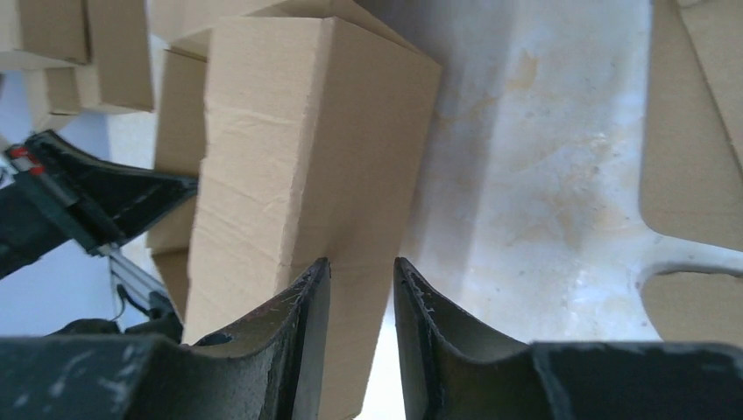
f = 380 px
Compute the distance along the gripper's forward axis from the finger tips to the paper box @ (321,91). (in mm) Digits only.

40

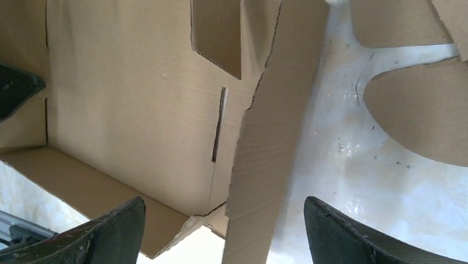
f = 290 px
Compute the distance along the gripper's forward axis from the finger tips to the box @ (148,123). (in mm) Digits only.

122

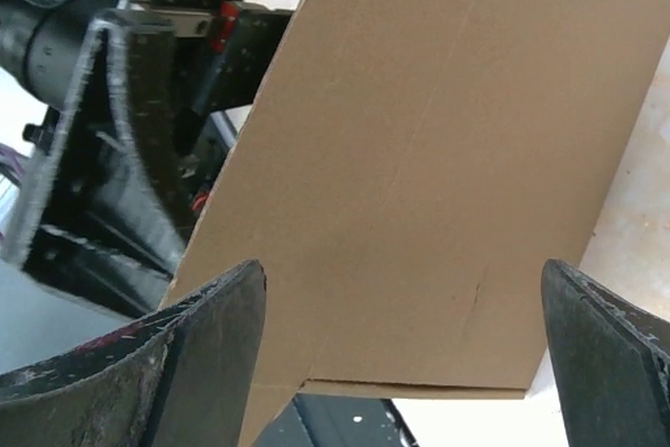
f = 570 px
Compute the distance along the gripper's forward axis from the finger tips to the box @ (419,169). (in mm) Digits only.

56

